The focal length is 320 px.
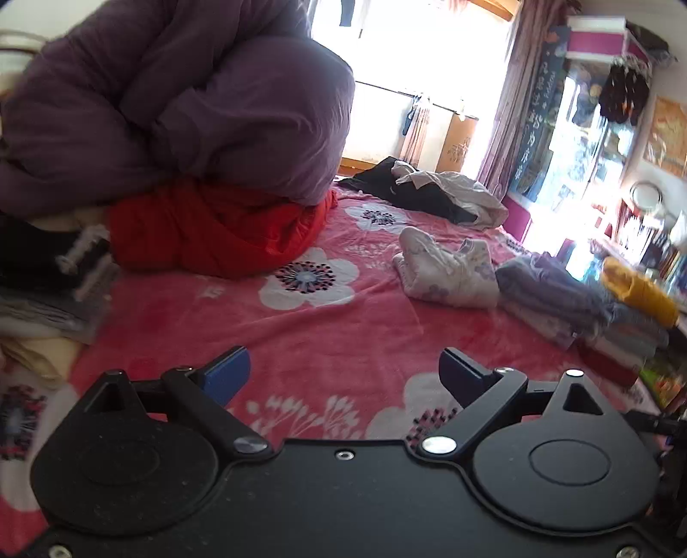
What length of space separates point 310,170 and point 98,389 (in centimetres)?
57.4

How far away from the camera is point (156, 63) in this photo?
44.3 centimetres

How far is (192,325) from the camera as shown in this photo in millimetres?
444

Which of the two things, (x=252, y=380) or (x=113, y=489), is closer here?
(x=113, y=489)

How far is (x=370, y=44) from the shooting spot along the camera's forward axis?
8.892ft

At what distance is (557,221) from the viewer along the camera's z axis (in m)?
1.71

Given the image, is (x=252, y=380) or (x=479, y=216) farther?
(x=479, y=216)

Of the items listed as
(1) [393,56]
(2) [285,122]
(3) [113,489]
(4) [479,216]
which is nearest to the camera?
(3) [113,489]

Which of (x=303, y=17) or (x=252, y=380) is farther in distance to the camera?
(x=303, y=17)

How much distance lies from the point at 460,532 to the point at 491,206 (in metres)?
1.33

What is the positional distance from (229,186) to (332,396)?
430 millimetres

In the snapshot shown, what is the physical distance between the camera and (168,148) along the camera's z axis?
55.4cm

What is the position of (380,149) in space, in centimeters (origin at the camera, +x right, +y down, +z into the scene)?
(38.5, -140.9, 334.9)

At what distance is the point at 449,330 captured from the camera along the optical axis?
569mm

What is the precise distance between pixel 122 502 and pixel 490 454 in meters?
0.07

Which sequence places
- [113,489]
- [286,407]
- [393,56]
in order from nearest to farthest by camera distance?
[113,489], [286,407], [393,56]

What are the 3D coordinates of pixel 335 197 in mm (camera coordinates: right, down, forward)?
(-32, -254, 1012)

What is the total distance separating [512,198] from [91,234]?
243.3 cm

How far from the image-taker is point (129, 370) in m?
0.34

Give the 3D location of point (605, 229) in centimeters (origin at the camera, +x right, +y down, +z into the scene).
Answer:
(148.9, -27.1, 137.4)

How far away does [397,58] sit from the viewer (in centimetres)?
278.0

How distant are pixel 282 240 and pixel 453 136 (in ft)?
10.56

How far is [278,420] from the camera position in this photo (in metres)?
0.36
